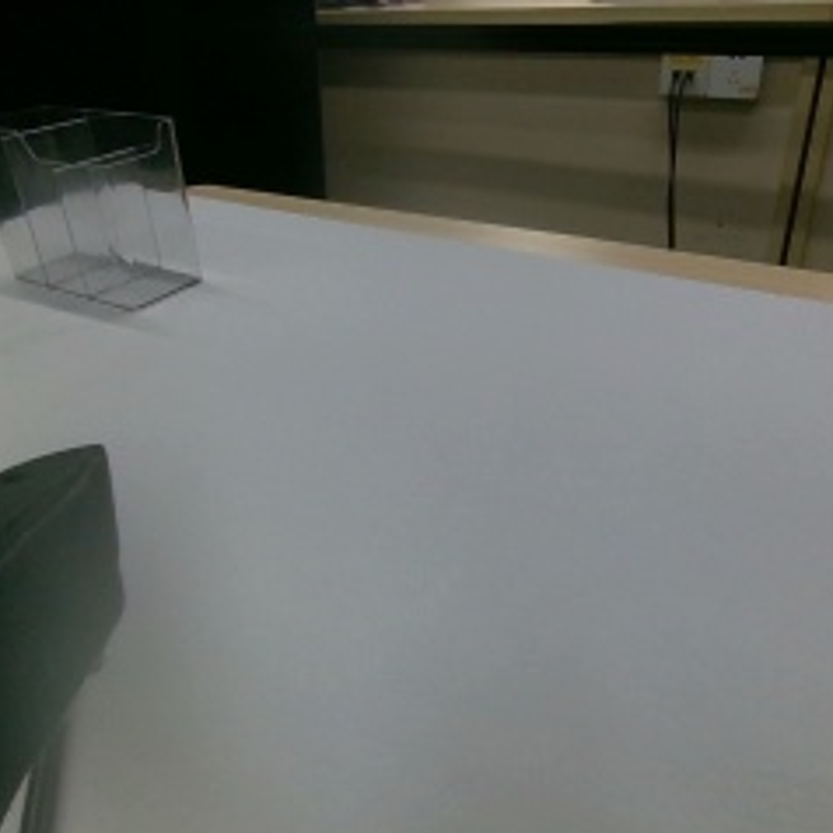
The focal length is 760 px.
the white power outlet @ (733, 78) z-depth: 1.317 meters
